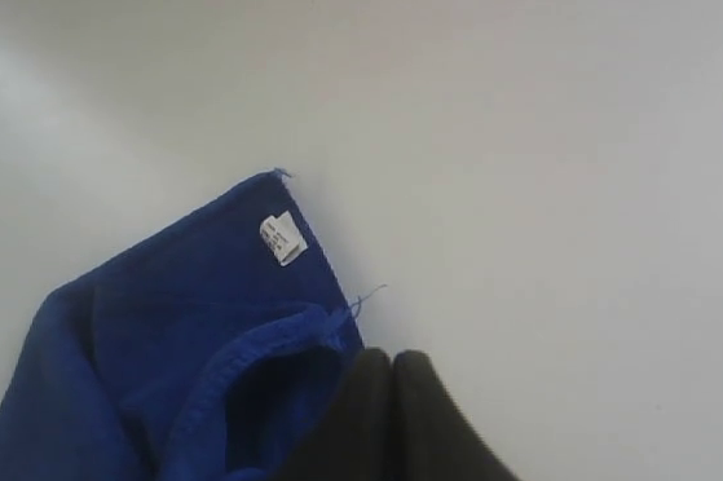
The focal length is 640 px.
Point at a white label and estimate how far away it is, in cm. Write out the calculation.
Position in the image: (283, 237)
Opposite edges: (268, 246), (297, 229)
Span in pixels = sqrt((297 - 268)^2 + (246 - 229)^2) = 34 px
Real span: about 1.8 cm
Distance = focal length * real span / span in pixels = 640 * 1.8 / 34 = 33.9 cm
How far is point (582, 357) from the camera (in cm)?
29.7
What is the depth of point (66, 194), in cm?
40.1
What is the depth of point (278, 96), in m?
0.399
